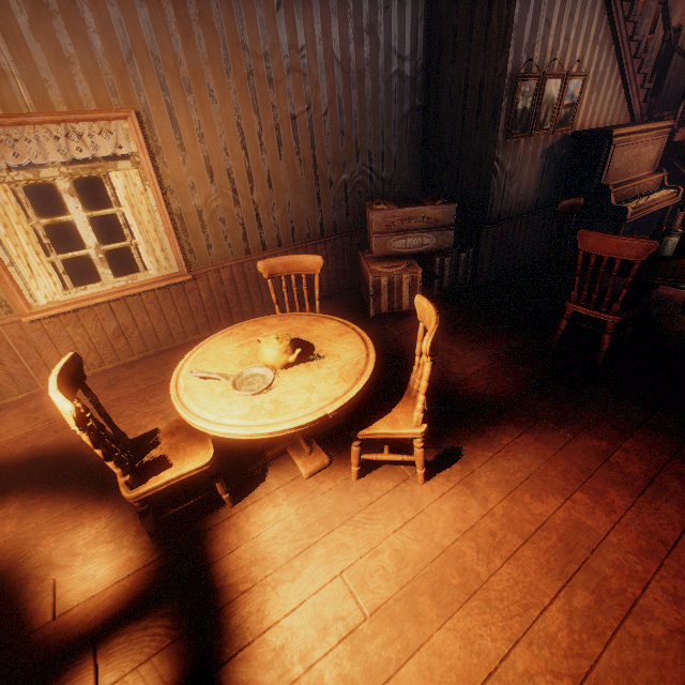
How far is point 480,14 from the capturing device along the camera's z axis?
3904 millimetres

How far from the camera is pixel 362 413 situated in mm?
2287

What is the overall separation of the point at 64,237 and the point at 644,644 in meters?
10.6

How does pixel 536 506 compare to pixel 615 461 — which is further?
pixel 615 461

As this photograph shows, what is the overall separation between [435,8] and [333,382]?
16.7 ft

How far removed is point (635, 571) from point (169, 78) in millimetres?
5163

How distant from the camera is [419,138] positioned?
511cm

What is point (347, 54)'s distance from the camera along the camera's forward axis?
4.07 metres

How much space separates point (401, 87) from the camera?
4629 mm

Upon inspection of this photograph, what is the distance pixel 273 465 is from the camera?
263 centimetres

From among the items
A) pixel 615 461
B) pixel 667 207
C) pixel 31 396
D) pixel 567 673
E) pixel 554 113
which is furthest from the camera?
pixel 667 207

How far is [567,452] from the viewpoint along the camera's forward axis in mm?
2523

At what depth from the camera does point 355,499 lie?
92.0 inches

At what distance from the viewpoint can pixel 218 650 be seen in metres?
1.70

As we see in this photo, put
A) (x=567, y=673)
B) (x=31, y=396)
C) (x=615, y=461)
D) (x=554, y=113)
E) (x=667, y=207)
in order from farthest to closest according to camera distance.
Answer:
(x=667, y=207) > (x=554, y=113) > (x=31, y=396) > (x=615, y=461) > (x=567, y=673)

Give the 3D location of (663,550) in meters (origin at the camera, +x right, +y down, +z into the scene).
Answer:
(1.80, 1.17, 1.92)

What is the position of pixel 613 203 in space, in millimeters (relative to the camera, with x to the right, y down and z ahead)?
(3877, -1981, 4895)

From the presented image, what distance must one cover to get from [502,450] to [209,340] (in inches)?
94.8

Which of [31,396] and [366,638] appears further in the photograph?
[31,396]

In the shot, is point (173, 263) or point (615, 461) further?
point (173, 263)

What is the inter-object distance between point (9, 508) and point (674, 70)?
1134cm

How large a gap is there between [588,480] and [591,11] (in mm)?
5550

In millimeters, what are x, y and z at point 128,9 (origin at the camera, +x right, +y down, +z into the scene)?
(-1839, -2871, 2949)
